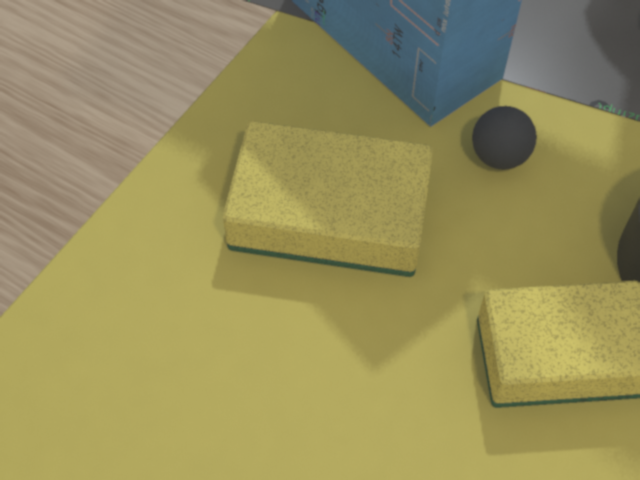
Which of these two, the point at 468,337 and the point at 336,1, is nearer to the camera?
the point at 468,337

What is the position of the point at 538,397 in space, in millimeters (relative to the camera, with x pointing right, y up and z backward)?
(118, -85, -526)

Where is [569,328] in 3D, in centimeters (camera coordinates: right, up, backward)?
(13.4, -4.7, -52.3)

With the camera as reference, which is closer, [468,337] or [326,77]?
[468,337]

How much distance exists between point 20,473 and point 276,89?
0.965ft

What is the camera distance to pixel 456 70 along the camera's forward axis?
0.60 meters

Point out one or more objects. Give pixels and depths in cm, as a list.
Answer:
- ball [504,137]: 59.0 cm

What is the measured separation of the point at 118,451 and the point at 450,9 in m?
0.30

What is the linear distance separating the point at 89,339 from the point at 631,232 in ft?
1.04

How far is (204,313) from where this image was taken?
566mm

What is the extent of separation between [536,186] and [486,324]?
0.396ft

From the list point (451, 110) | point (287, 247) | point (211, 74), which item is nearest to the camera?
point (287, 247)

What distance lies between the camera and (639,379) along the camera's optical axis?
0.51m

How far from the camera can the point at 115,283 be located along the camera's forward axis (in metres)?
0.58

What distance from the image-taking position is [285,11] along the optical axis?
2.270ft

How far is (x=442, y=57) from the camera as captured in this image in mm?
581

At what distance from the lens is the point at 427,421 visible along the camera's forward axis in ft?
1.75

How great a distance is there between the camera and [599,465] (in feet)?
1.70
